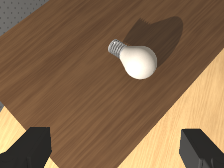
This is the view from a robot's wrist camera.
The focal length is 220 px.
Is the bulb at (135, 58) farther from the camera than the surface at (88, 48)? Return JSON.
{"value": false}
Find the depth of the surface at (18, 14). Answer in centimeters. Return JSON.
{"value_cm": 81.4}
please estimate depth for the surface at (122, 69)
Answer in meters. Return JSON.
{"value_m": 0.386}
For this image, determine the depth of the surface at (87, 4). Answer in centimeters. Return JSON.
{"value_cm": 46.4}
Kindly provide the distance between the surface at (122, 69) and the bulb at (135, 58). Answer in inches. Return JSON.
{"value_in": 2.2}
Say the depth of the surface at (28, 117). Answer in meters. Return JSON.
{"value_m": 0.364}
